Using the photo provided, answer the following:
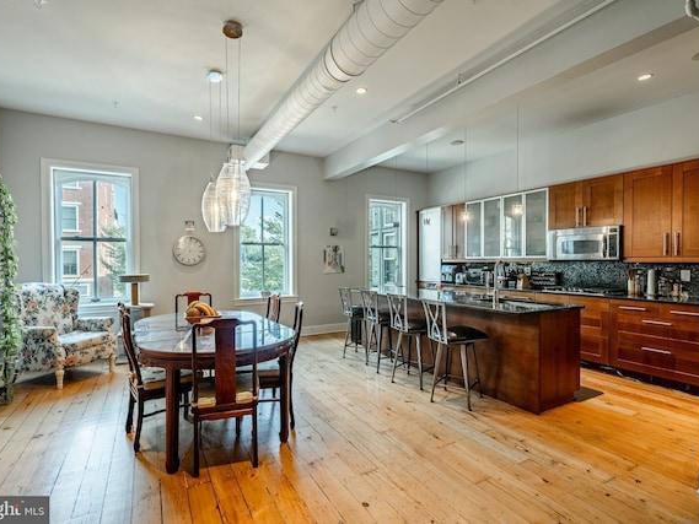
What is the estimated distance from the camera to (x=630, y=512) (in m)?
1.98

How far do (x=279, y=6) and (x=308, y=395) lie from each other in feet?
10.8

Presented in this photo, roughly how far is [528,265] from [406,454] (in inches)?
174

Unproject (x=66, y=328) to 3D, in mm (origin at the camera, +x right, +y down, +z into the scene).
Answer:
(-3264, 767, 4522)

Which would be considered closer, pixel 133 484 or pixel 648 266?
pixel 133 484

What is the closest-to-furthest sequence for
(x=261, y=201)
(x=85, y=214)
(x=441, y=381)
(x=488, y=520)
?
1. (x=488, y=520)
2. (x=441, y=381)
3. (x=85, y=214)
4. (x=261, y=201)

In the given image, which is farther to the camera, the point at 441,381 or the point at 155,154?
the point at 155,154

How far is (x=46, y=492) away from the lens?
223 centimetres

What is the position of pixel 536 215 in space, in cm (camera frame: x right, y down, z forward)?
(276, -69, 561)

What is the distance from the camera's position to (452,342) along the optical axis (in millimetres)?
3362

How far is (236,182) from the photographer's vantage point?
359cm

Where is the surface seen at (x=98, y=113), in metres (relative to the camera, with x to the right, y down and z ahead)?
(-3.10, -1.84, 4.83)

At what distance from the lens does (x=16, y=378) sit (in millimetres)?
4264

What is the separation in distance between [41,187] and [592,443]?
6.40 m

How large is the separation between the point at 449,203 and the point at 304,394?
5035mm

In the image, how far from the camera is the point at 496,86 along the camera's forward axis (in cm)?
340

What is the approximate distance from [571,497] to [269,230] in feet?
17.7

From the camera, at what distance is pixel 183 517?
200cm

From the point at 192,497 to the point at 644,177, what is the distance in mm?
5333

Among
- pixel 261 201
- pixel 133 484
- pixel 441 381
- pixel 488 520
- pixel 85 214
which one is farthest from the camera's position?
pixel 261 201

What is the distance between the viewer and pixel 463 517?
197cm

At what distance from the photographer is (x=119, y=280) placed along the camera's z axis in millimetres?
4975
